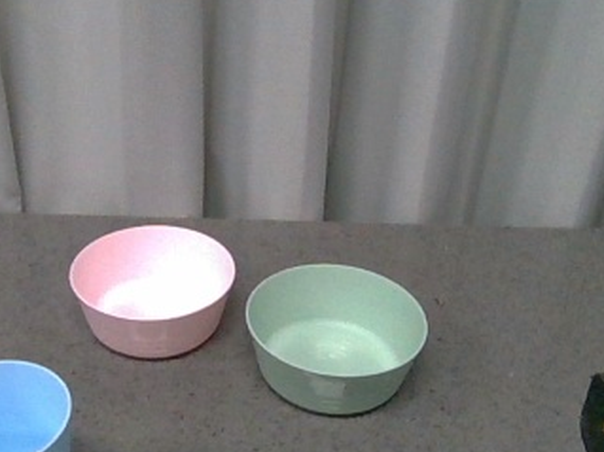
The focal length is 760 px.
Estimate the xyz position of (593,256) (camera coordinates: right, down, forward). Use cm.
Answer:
(24.9, 2.6, 69.0)

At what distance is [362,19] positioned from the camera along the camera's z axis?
0.66 metres

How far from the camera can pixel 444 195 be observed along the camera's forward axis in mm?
739

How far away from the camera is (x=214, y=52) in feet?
2.11

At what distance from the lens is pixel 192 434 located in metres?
0.47

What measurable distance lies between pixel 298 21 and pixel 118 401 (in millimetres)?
330

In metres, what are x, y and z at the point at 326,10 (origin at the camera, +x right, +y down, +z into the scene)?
(0.018, -0.173, 0.612)

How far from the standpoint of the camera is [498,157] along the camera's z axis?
0.75 m

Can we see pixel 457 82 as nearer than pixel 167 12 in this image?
No

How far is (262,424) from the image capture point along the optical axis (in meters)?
0.48

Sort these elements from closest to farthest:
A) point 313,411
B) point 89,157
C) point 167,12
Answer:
point 313,411
point 167,12
point 89,157

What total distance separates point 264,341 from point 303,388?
58mm

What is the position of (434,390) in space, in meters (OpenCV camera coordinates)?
(0.087, 0.110, 0.519)

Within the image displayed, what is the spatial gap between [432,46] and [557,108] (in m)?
0.14

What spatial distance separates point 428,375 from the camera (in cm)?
53.2

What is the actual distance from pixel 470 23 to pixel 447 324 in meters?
0.25

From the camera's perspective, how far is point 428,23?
64.2cm

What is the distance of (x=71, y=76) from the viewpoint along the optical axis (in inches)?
24.45

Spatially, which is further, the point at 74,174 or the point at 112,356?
the point at 74,174

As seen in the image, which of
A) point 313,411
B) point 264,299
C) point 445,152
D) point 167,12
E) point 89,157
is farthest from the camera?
point 445,152

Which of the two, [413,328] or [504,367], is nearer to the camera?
[413,328]

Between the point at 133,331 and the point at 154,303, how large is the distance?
7.3cm

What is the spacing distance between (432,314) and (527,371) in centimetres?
8.1
